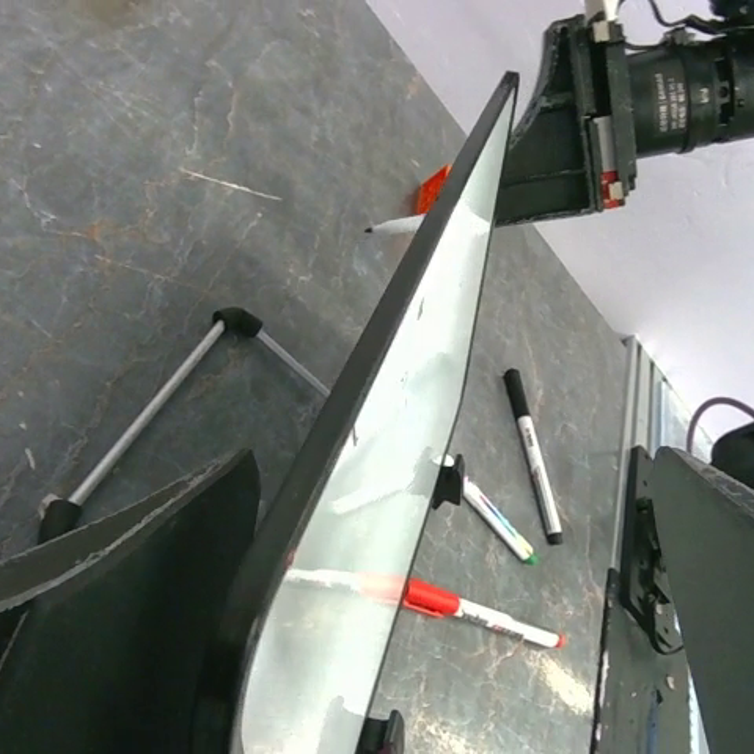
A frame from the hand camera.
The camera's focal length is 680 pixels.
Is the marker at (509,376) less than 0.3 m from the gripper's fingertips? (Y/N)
N
